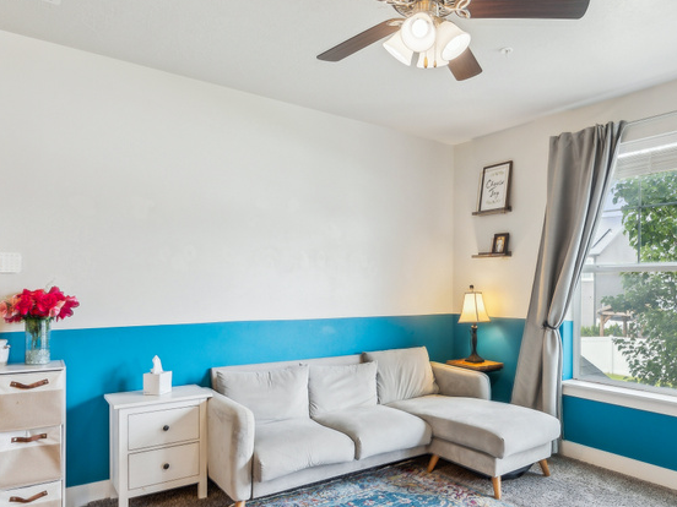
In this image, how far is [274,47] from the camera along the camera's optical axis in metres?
3.15

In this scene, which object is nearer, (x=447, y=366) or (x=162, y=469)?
(x=162, y=469)

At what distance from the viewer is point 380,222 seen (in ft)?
14.8

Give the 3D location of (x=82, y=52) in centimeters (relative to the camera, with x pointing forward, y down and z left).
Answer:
(344, -122, 153)

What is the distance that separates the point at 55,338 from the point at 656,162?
4.13 meters

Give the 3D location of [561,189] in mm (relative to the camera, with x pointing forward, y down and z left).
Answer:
(3794, -509, -1801)

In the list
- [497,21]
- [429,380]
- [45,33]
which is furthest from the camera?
[429,380]

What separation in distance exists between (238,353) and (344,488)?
1.25m

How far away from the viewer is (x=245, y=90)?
3887mm

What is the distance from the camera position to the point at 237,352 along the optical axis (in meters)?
3.77

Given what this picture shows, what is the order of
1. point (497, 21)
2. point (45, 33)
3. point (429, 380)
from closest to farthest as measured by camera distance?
point (497, 21)
point (45, 33)
point (429, 380)

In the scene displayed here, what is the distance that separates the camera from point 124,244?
136 inches

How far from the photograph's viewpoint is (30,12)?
3.00 metres

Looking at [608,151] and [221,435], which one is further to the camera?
[608,151]

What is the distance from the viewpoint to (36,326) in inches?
117

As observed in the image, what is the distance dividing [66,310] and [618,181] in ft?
12.6

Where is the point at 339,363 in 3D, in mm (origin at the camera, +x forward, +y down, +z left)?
(4125, 931, -40)

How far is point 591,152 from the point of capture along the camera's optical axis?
11.8 ft

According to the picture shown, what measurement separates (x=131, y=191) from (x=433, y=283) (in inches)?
107

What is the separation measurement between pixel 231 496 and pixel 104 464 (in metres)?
0.97

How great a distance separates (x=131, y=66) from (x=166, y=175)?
0.71m

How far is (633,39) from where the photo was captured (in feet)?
9.00

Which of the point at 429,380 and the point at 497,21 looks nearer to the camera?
the point at 497,21
